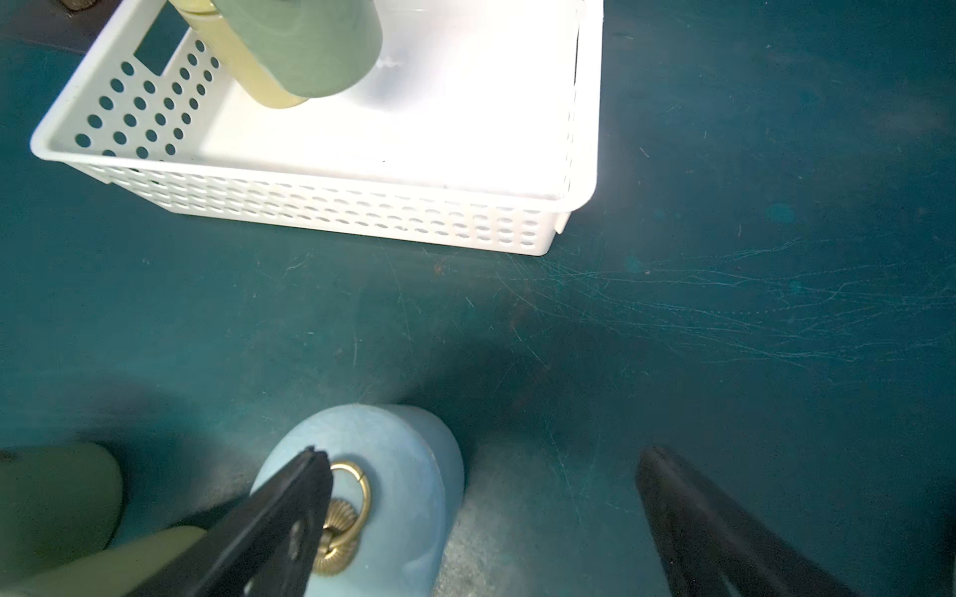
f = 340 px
Is moving up or moving down in the wrist cam view what aims the gripper at the white perforated basket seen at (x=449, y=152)?
up
How far ahead, along the approach direction, is the white perforated basket from the gripper fingers?
around 24.5 centimetres
Is the white perforated basket on the left or right of the gripper as seen in the photo?
left
